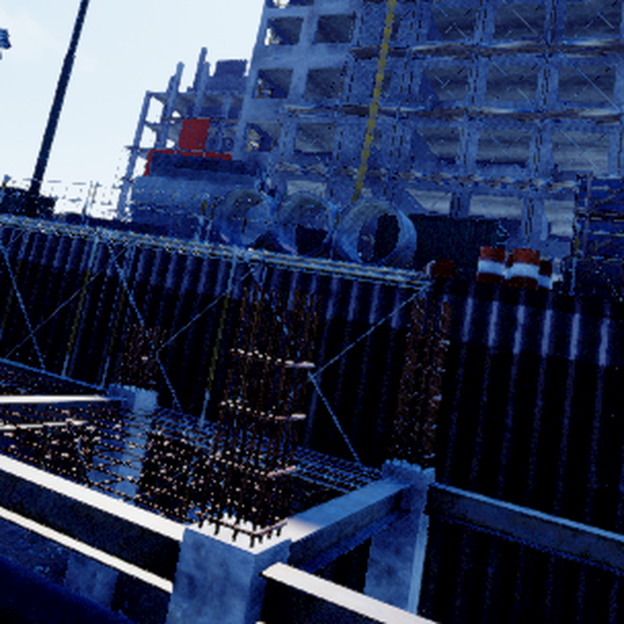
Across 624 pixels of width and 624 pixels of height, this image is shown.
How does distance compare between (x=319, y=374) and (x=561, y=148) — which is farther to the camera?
(x=561, y=148)

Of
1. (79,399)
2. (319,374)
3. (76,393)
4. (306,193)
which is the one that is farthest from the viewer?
(306,193)

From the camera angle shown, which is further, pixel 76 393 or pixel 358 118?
pixel 358 118

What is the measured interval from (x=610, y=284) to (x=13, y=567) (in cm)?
1157

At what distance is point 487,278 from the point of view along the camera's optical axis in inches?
579

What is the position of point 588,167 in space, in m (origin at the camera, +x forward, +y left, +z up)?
(43.40, -18.20, 9.84)

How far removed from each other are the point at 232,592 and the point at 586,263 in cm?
1122

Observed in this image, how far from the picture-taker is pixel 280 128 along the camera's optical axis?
46.3 metres

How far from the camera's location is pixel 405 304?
47.6 ft

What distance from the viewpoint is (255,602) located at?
508 centimetres

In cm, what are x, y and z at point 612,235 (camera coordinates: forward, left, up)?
(1324, -591, 163)

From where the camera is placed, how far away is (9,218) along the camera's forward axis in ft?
58.6

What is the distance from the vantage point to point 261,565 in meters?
5.08

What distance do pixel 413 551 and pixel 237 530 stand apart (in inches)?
200

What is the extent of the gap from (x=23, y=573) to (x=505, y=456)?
8.63 metres

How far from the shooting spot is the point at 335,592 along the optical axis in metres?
5.03

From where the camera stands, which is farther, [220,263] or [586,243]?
[220,263]

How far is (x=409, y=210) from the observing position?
140ft

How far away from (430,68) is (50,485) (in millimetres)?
36768

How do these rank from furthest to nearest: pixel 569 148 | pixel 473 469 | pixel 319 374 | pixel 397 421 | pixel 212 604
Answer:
pixel 569 148
pixel 319 374
pixel 473 469
pixel 397 421
pixel 212 604

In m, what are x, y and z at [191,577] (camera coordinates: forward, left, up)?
(5.13, 0.88, -1.85)

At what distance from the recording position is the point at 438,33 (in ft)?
142

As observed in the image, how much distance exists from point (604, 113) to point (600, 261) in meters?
24.1
